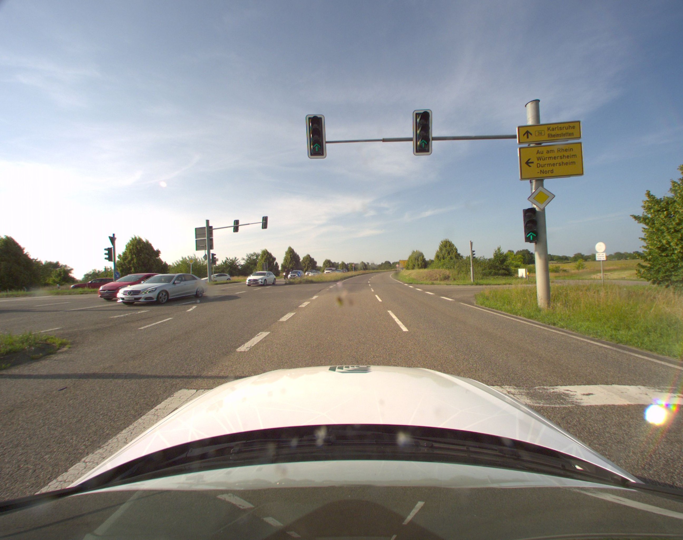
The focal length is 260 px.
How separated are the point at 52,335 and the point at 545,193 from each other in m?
14.1

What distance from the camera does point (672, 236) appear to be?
1076 centimetres

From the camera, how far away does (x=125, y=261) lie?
121 feet

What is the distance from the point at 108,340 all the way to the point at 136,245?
42077 millimetres

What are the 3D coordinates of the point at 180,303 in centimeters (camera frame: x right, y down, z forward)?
(-817, 169, 1259)

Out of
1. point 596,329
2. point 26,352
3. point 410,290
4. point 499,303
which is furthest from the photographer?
point 410,290

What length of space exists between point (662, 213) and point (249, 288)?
83.3 feet

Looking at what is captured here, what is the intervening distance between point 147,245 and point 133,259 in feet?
13.4

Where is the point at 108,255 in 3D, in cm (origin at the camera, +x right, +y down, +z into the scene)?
(-1948, -105, 2090)

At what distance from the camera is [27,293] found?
67.2 ft

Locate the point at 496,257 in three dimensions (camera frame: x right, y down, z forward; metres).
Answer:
(17.34, -1.22, 29.50)

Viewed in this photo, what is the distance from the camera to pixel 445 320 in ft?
24.9

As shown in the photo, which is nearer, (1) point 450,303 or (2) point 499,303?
(2) point 499,303

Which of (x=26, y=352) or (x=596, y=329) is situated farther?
(x=596, y=329)

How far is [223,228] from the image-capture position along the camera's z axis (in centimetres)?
2885

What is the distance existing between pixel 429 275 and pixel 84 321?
30.0 m

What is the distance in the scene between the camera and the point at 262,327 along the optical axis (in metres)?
6.82

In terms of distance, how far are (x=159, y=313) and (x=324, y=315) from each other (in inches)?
243

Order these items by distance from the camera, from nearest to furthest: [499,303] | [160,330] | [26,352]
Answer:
[26,352], [160,330], [499,303]

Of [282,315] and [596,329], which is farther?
[282,315]

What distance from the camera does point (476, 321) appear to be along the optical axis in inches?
290

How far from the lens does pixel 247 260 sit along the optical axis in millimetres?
79172

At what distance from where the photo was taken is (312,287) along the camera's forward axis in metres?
23.3
